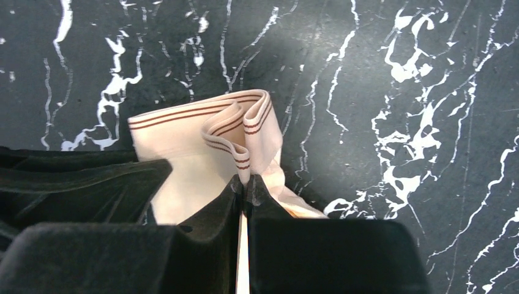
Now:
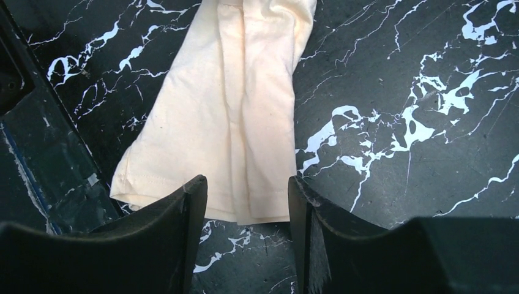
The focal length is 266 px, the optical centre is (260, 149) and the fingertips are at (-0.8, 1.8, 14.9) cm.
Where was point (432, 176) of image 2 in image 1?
[439, 210]
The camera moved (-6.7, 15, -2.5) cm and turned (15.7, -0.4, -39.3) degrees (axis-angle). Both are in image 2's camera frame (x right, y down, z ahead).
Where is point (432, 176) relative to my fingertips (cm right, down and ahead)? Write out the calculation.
In image 1: (439, 210)
Lens distortion: small
With the camera's turn undone = (439, 210) rotated by (-15.7, 0.4, 39.3) degrees = (353, 415)
Parallax in y = 415 - 176 = 239 px
Pixels from centre = 415 - 149 = 266 px
Depth = (focal length * move down - pixels from centre * move ahead) / parallax = (266 * 15 - 266 * (-2.5)) / 239 = (3990 - (-665)) / 239 = 4655 / 239 = 19.5 cm
Right of the camera: about 12.8 cm
Down from the camera: about 2.0 cm
From the fingertips = (right, down, depth) - fingertips = (12.8, 2.0, 19.5) - (-0.8, 1.8, 14.9) = (13.6, 0.2, 4.6) cm
Between the fingers? no
